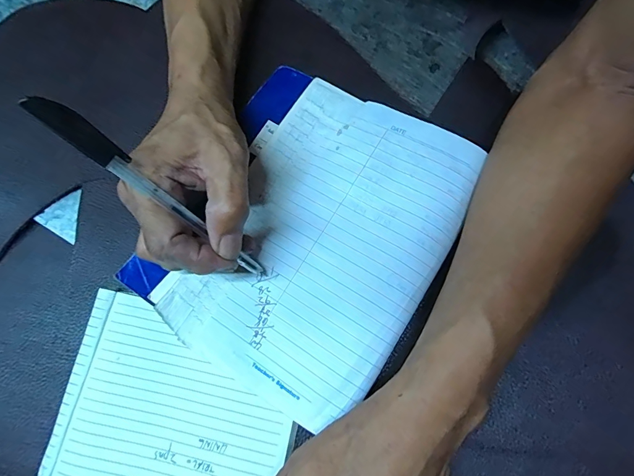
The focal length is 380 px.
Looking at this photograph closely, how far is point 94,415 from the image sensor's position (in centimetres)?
24.3

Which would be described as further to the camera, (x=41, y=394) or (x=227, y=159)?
(x=41, y=394)

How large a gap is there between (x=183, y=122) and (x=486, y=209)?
0.188 metres

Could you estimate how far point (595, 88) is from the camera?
22.1 centimetres

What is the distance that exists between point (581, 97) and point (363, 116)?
13.4cm

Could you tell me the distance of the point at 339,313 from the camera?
24.4 centimetres

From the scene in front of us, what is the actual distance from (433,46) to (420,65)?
2.2cm

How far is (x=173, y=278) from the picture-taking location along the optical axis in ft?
0.884

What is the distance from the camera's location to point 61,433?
9.46 inches

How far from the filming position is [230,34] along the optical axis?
0.286 metres

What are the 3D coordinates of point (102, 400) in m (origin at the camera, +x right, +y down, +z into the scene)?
(-0.137, 0.104, 0.246)

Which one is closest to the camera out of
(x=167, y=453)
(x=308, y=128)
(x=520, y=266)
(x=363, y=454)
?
(x=363, y=454)

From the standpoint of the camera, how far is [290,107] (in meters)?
0.299

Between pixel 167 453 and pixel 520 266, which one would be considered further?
pixel 167 453

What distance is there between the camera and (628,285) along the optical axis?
25.2 centimetres

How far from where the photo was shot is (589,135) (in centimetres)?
21.4

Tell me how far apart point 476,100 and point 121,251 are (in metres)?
0.288

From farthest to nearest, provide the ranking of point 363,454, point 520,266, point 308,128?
1. point 308,128
2. point 520,266
3. point 363,454

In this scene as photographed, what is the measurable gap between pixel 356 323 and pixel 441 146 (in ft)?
0.436

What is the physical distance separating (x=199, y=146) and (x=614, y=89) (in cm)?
23.7

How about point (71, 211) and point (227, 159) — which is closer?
point (227, 159)

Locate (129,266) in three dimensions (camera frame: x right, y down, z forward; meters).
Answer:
(-0.135, 0.020, 0.276)

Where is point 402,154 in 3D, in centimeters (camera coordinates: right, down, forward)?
(5.9, -5.8, 26.5)
